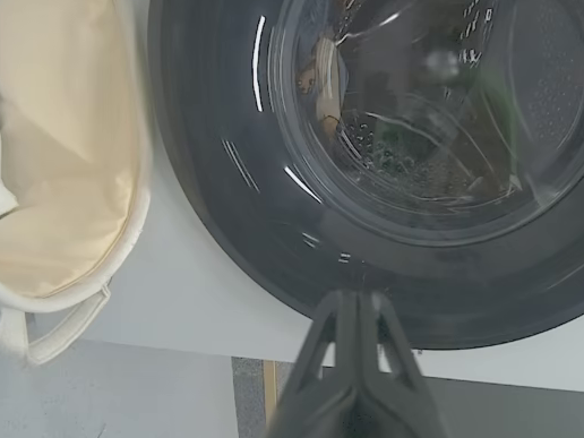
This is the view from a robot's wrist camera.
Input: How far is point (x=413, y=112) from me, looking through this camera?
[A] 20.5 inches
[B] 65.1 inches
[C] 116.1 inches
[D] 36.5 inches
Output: [A]
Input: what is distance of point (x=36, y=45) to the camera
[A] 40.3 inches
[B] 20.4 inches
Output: [B]
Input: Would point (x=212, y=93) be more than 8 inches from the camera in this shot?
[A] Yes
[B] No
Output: [A]
